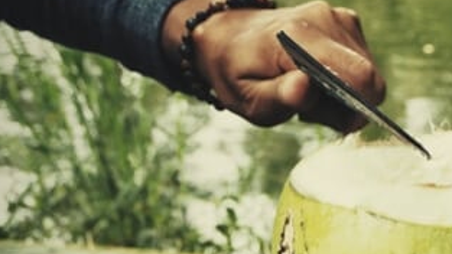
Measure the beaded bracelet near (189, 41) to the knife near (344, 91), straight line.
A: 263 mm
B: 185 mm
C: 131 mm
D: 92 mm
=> A
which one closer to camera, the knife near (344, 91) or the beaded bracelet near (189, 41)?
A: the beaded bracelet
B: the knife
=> B
